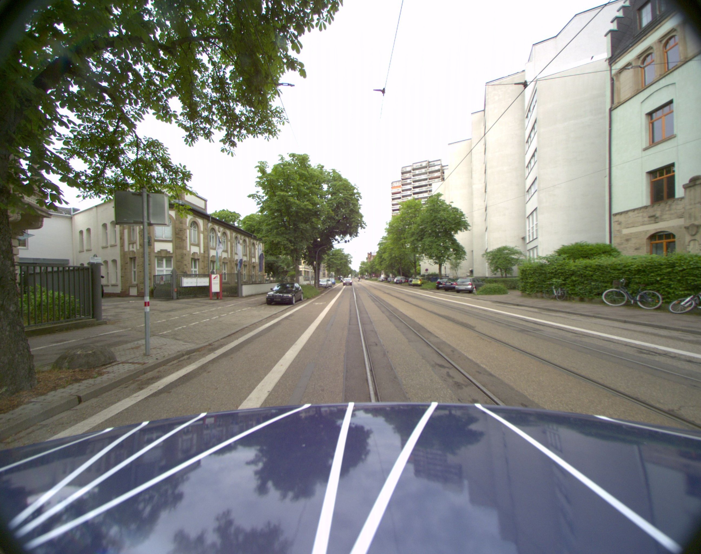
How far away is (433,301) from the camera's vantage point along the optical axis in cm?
1551

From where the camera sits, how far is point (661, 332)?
688 centimetres

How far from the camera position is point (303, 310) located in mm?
13575

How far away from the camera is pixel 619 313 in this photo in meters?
9.55

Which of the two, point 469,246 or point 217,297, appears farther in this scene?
point 469,246

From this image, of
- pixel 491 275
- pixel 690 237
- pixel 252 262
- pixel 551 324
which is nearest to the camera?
pixel 551 324

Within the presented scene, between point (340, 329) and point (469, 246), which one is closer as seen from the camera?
point (340, 329)

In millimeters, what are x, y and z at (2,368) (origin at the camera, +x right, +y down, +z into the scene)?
(-4385, 1111, 3089)

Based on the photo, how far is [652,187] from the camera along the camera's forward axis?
47.3 ft

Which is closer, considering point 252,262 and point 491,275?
point 491,275

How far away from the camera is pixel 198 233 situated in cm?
2379

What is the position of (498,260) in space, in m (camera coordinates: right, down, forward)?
(16.08, -2.10, 27.02)

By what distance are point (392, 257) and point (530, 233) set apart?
33406 millimetres

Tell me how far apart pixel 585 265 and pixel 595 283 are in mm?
1070

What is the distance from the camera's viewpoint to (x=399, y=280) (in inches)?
2005

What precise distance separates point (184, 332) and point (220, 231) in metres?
22.5

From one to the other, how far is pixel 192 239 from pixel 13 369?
22970 millimetres

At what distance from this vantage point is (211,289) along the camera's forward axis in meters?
17.0

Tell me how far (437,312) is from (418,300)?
5915mm

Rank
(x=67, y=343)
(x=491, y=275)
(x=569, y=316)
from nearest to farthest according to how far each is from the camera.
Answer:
(x=67, y=343), (x=569, y=316), (x=491, y=275)

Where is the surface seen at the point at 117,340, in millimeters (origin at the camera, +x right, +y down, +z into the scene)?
(-6545, 1712, 6883)

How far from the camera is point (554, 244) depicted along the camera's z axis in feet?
73.6

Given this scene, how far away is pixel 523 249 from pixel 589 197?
884 cm
